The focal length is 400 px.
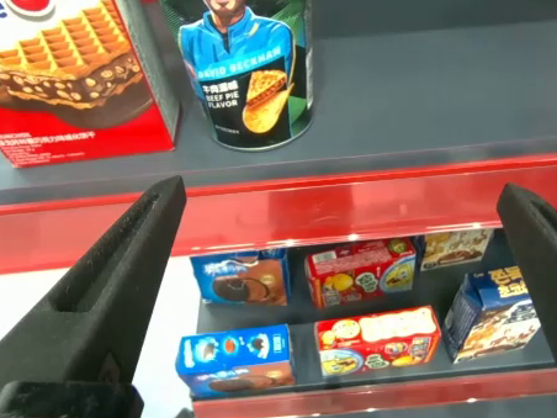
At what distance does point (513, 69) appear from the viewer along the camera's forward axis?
0.845 feet

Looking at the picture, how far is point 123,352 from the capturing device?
0.293ft

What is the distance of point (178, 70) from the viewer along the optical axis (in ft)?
0.92

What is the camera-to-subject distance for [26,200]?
0.23 metres

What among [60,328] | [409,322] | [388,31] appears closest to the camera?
[60,328]

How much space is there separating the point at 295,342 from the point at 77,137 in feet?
1.37

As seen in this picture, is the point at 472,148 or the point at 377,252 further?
the point at 377,252

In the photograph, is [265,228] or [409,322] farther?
[409,322]

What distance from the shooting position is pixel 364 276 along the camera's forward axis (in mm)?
550

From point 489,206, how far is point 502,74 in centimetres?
9.9

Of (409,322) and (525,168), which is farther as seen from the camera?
(409,322)

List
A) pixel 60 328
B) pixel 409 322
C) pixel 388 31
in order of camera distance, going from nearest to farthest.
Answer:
pixel 60 328
pixel 388 31
pixel 409 322

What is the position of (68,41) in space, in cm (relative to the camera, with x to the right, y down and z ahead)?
(-9.2, -7.4, 18.6)

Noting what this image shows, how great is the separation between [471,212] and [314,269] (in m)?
0.34

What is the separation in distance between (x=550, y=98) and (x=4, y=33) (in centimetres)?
28.9

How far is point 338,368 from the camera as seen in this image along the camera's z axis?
500 mm

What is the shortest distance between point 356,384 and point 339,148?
1.302 feet

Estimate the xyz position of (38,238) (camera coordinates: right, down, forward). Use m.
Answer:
(-0.133, 0.017, 0.233)

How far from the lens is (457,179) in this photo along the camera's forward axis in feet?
0.70

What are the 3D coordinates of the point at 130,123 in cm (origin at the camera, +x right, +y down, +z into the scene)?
(-7.9, -4.6, 22.3)

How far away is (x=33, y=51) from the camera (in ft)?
0.62

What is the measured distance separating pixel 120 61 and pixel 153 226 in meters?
0.12

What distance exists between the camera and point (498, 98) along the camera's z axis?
24.0 cm
